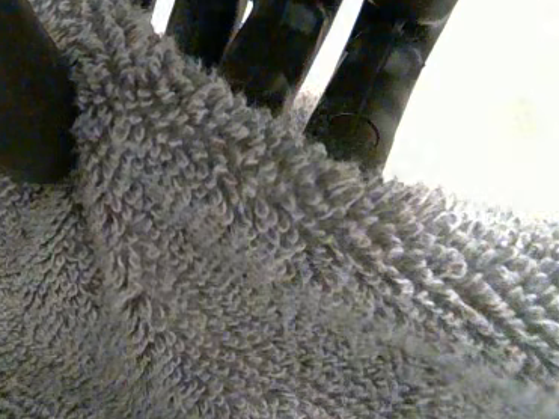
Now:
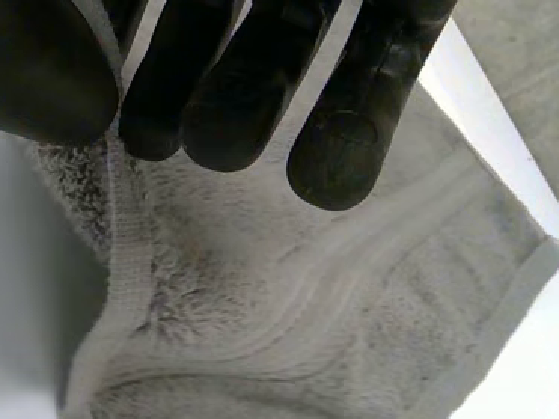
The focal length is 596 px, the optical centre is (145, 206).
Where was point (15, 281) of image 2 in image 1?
out of view
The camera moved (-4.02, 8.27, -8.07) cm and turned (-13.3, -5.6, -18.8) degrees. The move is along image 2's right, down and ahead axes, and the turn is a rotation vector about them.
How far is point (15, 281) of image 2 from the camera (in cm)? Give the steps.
In image 1: out of view, so can't triangulate
Estimated depth ~ 15.9 cm
